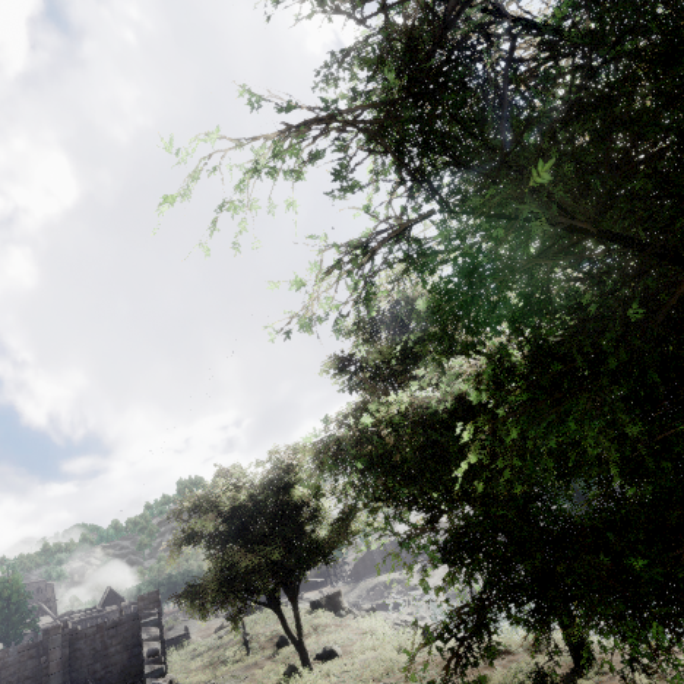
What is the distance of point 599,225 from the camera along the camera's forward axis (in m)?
2.54

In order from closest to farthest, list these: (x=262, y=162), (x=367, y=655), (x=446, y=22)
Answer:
(x=446, y=22), (x=262, y=162), (x=367, y=655)

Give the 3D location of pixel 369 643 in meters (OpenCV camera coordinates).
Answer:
(1.26, 13.66, 21.04)

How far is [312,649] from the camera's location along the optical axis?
76.9ft

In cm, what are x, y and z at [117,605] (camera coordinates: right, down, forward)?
(-2981, 3524, 6270)

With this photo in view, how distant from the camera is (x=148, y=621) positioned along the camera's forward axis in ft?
81.7

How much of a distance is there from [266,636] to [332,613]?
4.96m

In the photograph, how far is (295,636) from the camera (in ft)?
65.0

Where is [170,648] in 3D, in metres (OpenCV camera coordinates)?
(-14.98, 26.87, 41.09)

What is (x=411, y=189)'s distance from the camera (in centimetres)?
234

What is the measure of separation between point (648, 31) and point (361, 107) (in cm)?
107

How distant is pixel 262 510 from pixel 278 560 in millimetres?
2379

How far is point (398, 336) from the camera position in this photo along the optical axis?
14.3 meters

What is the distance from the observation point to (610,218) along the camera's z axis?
273cm

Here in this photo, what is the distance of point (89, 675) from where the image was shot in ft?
87.2

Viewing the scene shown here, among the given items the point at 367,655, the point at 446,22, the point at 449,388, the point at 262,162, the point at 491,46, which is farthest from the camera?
the point at 367,655

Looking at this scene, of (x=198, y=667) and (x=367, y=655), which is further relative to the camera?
(x=198, y=667)

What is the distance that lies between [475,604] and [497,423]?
3.13 m

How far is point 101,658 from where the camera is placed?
1068 inches

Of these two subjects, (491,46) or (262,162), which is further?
(491,46)

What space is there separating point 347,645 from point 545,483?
2229 centimetres

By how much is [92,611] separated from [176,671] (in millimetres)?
44598

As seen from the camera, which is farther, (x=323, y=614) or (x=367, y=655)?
(x=323, y=614)
